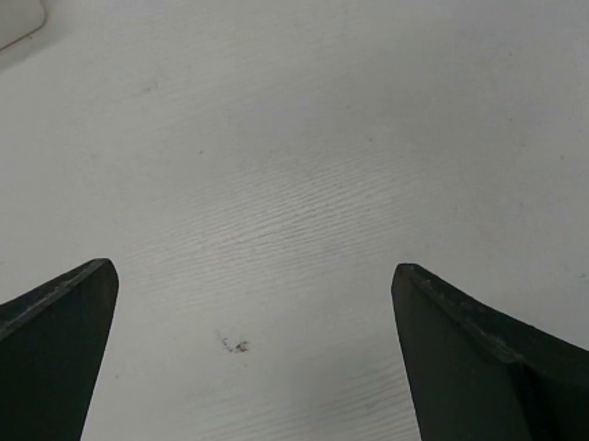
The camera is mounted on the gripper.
<question>Depth of the spot at (108, 145) from the viewer?</question>
<answer>361 millimeters</answer>
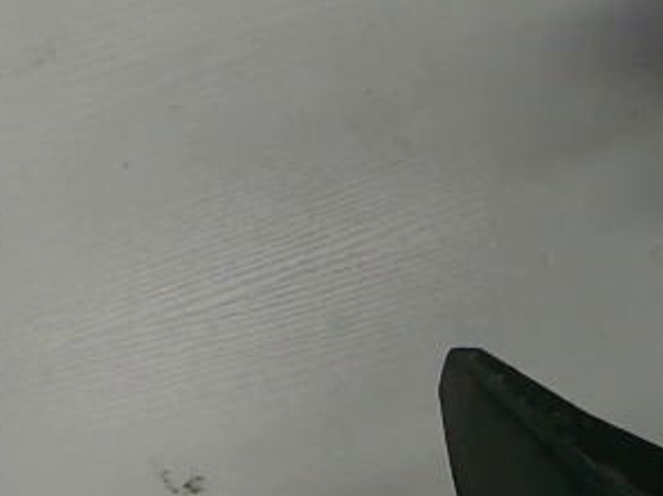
<question>Depth of the spot at (315, 72) from the viewer?</question>
<answer>354 millimeters</answer>
